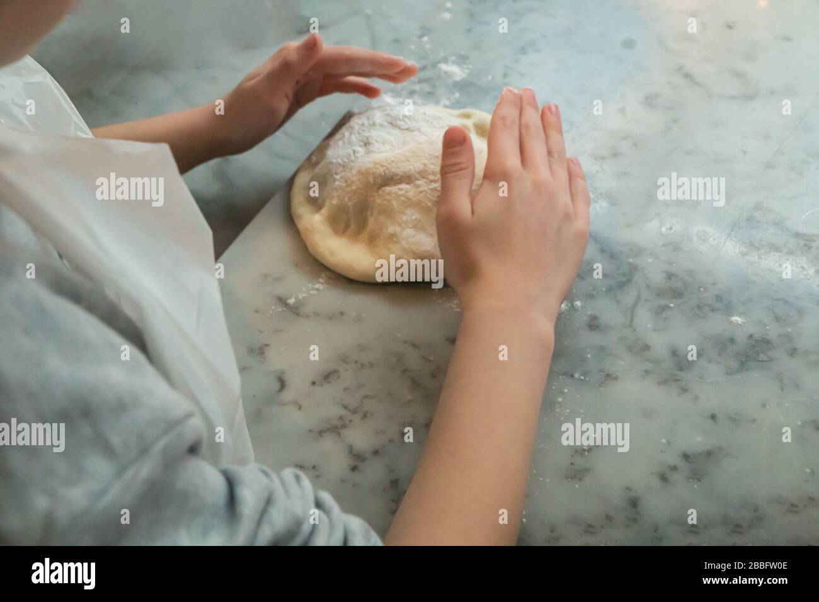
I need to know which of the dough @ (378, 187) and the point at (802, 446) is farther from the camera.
Measured from the camera, the farther of the dough @ (378, 187) and the point at (802, 446) is the dough @ (378, 187).
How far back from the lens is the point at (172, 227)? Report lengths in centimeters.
The point at (172, 227) has a depth from the camera of 53.7 centimetres.
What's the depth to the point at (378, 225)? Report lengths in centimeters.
The camera sees the point at (378, 225) at a depth of 72.5 centimetres.
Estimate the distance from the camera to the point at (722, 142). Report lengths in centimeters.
From the viewpoint of this photo, the point at (722, 142) is 78.4 centimetres away.
